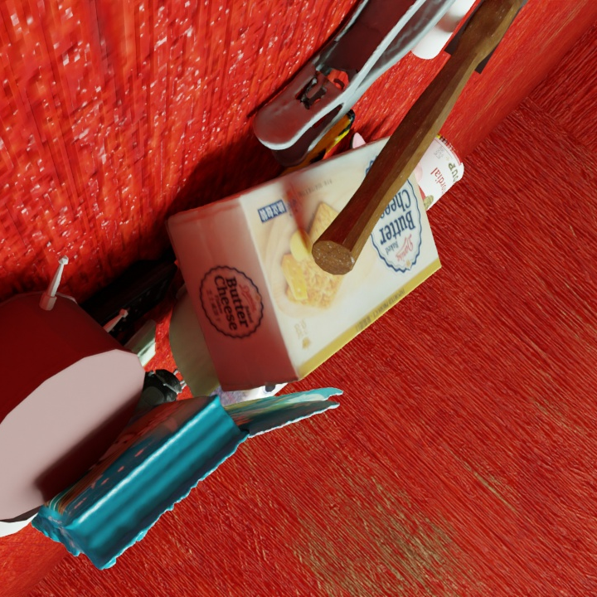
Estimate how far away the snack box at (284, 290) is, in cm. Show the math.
Opposite edges: (193, 311), (430, 224)
Real size: about 15.8 cm
Size in pixels = sqrt((430 - 193)^2 + (311 - 224)^2) = 252 px
Focal length: about 760 px
Depth = focal length * real size / size in pixels = 760 * 15.8 / 252 = 47.7 cm
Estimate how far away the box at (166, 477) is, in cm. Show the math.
Opposite edges: (91, 562), (336, 389)
Real size: about 18.1 cm
Size in pixels = sqrt((336 - 91)^2 + (562 - 389)^2) = 300 px
Depth = focal length * real size / size in pixels = 760 * 18.1 / 300 = 45.9 cm
